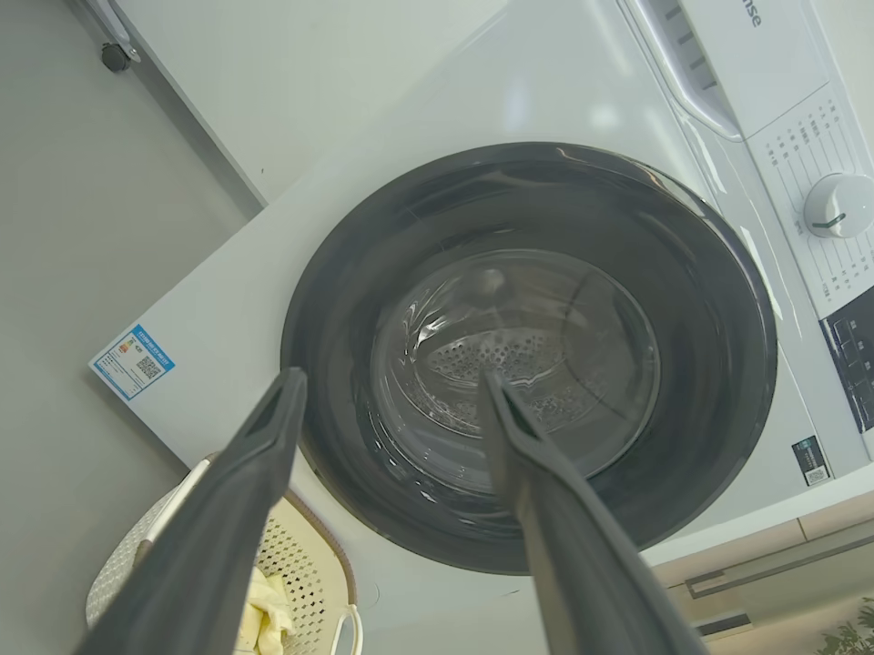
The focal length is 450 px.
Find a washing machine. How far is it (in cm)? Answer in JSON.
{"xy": [594, 226], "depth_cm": 39.7}
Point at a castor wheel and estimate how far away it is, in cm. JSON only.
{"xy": [113, 55], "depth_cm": 97.8}
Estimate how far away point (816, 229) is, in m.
0.384
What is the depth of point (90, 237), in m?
0.711
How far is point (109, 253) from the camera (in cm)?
72.4
